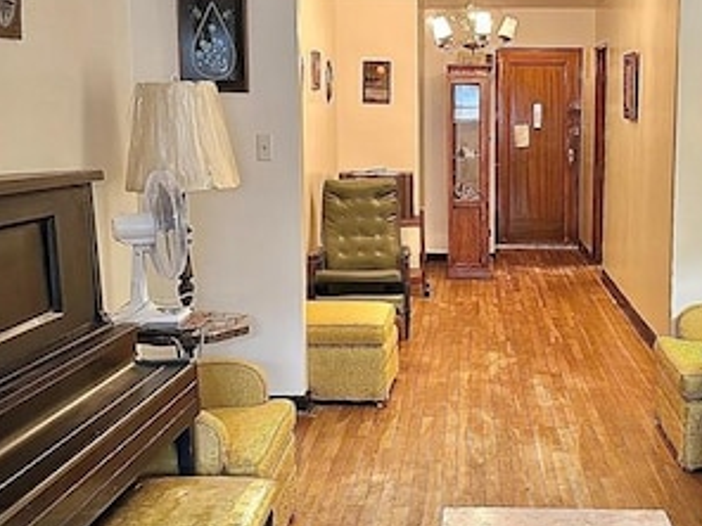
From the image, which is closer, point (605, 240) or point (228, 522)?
point (228, 522)

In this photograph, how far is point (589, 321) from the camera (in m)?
6.74

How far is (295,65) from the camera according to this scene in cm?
446

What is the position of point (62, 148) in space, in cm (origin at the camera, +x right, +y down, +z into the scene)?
(-103, -42, 374)

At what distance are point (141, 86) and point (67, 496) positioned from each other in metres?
2.14

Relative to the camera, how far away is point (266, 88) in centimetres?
449

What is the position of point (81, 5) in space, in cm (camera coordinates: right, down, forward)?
(-102, -99, 396)

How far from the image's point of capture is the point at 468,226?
8.55 metres

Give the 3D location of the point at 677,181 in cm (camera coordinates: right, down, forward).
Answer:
(147, -37, 437)

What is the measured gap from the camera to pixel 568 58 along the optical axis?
31.0 feet

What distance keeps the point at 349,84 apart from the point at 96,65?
4.37 meters

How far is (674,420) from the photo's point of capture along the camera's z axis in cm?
398

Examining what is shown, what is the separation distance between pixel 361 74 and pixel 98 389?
6093mm

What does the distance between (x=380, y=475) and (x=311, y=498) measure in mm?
337

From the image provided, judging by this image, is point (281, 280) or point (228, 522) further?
point (281, 280)

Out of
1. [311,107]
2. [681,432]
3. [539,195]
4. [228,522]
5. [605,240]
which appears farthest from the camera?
[539,195]

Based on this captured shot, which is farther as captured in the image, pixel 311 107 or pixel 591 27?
pixel 591 27

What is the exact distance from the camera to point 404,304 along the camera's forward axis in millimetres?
6233

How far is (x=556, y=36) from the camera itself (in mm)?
9233

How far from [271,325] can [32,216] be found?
2.32 metres

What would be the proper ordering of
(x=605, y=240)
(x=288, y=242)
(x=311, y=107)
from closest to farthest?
(x=288, y=242) < (x=311, y=107) < (x=605, y=240)

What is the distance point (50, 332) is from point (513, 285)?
6.02 metres

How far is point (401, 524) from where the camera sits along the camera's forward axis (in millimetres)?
3535
